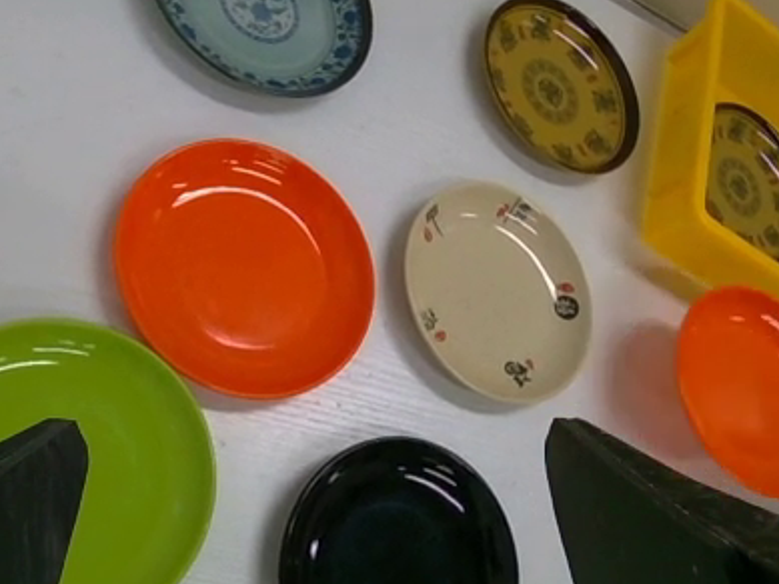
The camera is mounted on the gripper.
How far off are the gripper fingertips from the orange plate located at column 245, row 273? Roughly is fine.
Looks like 30 cm.
